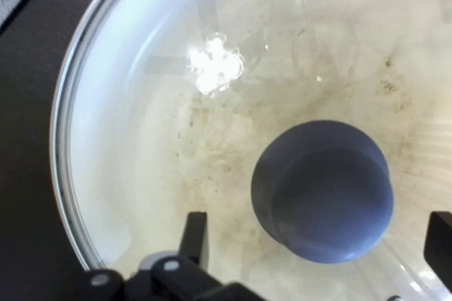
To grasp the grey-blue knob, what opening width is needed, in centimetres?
~6 centimetres
